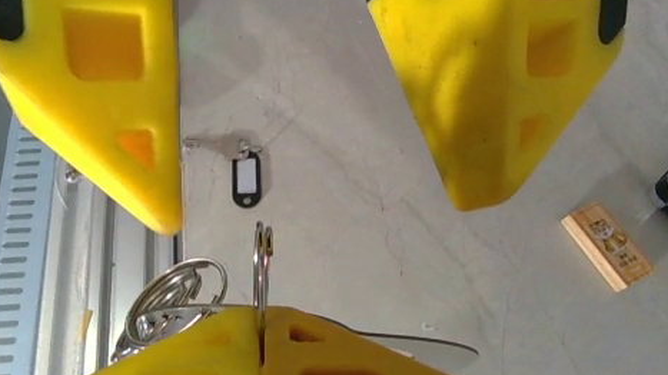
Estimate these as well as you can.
Prompt: What's the minimum gripper opening that fits around the tan block located at (605,245) (centimetres)? Roughly is fine.
Response: 3 cm

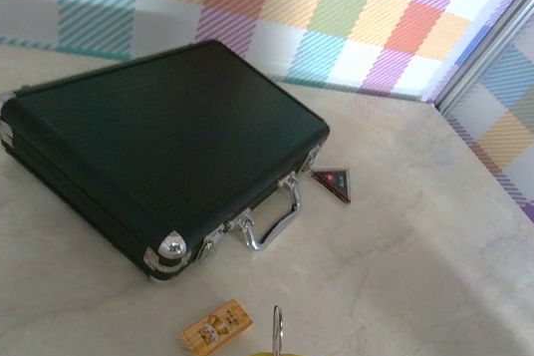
Prompt: What's the minimum gripper opening that fits around the black ribbed hard case located at (149,149) (centimetres)? Roughly is fine.
Response: 24 cm

